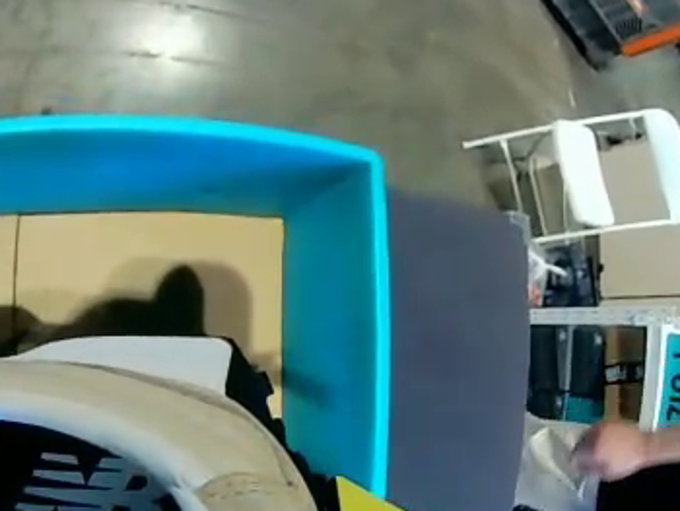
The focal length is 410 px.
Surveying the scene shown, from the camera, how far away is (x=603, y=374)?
102.8 cm

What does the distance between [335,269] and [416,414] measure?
20.7 cm

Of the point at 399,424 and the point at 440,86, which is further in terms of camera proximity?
the point at 440,86

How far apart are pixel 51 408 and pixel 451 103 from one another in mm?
1764

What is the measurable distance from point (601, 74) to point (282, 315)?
3.611 metres

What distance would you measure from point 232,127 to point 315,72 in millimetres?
1274

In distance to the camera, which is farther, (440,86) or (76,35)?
(440,86)

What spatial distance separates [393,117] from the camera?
4.714 feet

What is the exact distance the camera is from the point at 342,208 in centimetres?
23.7

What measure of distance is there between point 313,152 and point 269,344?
0.168m

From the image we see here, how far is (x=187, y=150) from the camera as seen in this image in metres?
0.189

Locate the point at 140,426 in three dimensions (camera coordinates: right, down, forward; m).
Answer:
(-0.039, 0.033, 0.068)

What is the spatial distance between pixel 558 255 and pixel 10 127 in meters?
1.570

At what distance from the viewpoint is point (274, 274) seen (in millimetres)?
321

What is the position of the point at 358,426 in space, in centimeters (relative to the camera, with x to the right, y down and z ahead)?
(1.1, 9.1, 20.5)

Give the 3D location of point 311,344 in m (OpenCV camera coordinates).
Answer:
(-0.019, 0.059, 0.267)

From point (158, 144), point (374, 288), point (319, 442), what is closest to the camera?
point (158, 144)

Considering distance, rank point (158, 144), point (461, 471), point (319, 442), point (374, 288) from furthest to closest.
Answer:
point (461, 471) > point (319, 442) > point (374, 288) > point (158, 144)

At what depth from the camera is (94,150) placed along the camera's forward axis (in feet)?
0.561

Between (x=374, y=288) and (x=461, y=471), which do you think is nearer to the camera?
(x=374, y=288)

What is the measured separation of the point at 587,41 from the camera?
2.448 m

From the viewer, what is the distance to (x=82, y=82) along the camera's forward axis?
963 mm

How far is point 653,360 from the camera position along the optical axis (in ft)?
2.829
